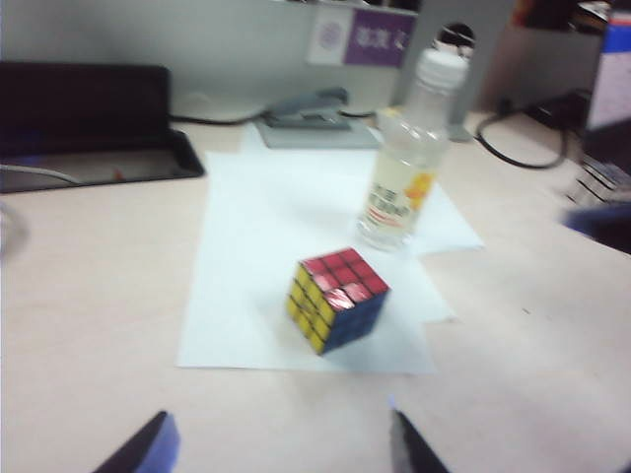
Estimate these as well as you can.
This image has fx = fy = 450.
width (the cube @ <336, 298>)	3.1 in
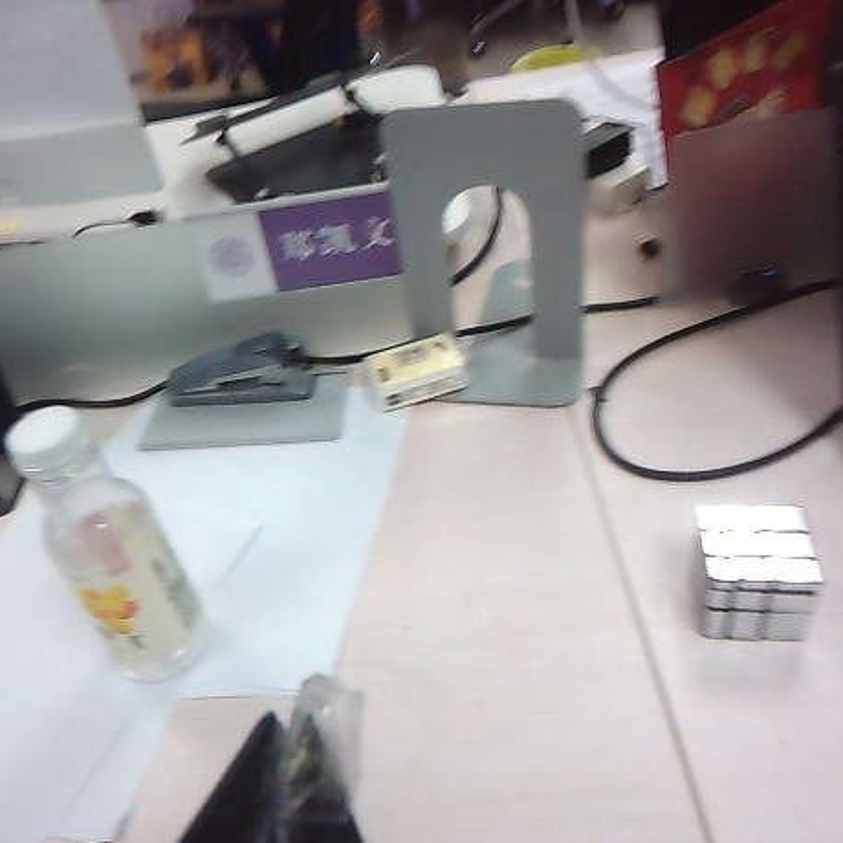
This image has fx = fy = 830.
width (the grey stapler @ <262, 369>)	2.1 in
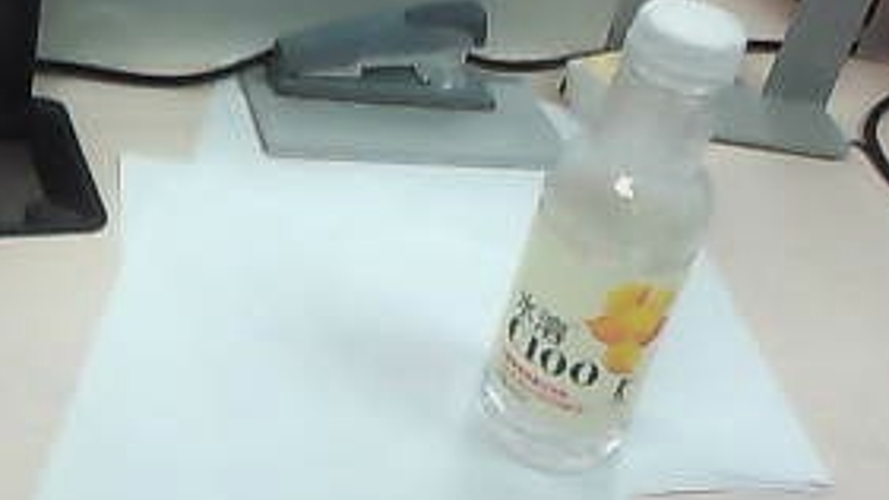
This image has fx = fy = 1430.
width (the bottle @ <624, 207>)	2.4 in
